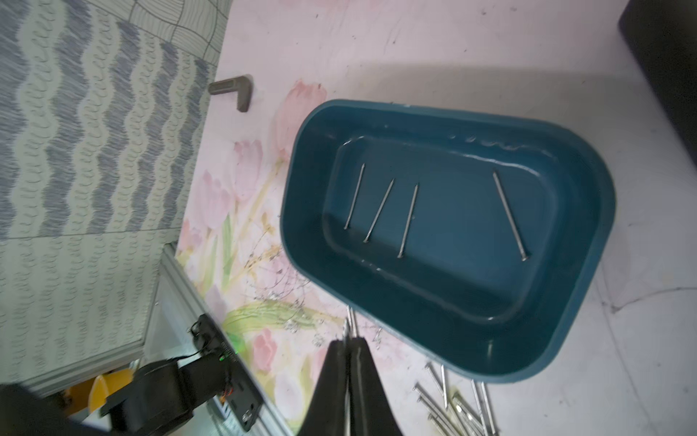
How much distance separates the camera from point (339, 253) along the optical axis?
11.63 inches

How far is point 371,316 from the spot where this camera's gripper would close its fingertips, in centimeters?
12.0

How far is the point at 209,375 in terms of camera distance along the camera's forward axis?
1.310ft

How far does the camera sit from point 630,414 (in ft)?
0.563

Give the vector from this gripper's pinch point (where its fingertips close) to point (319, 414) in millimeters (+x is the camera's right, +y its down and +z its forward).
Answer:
(-7, -5, -36)

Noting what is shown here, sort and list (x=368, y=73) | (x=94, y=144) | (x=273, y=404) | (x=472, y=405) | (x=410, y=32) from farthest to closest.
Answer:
(x=94, y=144)
(x=273, y=404)
(x=368, y=73)
(x=410, y=32)
(x=472, y=405)

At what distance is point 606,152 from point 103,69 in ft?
2.032

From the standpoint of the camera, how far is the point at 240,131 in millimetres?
413

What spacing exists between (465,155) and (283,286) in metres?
0.288

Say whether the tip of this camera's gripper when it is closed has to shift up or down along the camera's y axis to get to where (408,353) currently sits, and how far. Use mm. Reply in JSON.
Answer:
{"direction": "down", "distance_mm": 88}

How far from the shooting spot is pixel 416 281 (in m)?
0.249

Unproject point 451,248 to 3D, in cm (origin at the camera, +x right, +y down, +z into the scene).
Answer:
(10.1, 3.1, 23.1)

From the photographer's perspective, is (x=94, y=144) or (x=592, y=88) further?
(x=94, y=144)

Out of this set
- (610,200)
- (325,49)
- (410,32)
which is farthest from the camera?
(325,49)

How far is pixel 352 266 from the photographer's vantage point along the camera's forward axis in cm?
28.2

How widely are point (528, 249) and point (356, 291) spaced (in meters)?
0.150

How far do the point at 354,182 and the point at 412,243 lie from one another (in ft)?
0.303

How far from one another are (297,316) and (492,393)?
0.238 m

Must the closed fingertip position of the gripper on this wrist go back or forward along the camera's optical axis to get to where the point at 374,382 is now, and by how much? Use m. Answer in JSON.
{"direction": "back", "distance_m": 0.024}

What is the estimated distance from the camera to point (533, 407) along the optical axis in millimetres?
202

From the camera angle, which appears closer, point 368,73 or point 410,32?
point 410,32

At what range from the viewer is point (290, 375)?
356 mm

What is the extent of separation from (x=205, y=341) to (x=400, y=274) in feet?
1.343

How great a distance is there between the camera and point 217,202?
45.4 centimetres

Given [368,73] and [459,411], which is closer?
[459,411]

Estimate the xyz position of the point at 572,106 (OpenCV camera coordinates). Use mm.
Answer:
(172, -75, 185)

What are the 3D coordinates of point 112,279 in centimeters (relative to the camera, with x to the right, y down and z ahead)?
(-50.4, 13.4, 52.8)
